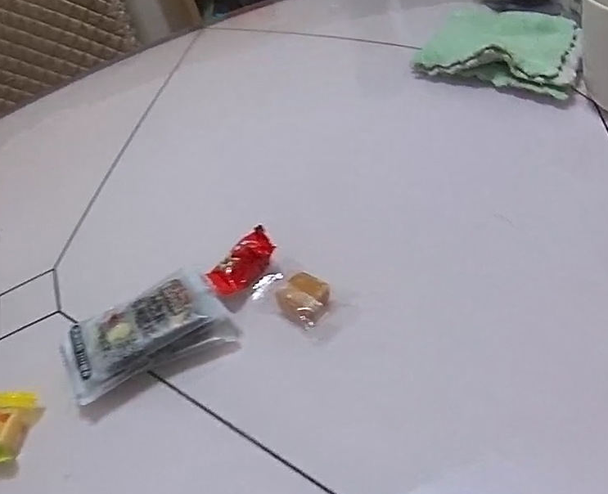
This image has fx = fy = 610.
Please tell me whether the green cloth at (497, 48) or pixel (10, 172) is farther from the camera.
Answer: pixel (10, 172)
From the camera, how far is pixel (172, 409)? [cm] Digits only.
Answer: 27.7
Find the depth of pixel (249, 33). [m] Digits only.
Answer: 0.619
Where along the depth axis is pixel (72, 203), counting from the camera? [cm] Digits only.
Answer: 43.9
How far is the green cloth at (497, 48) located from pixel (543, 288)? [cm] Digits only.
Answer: 21.1
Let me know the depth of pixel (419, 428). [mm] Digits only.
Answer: 247
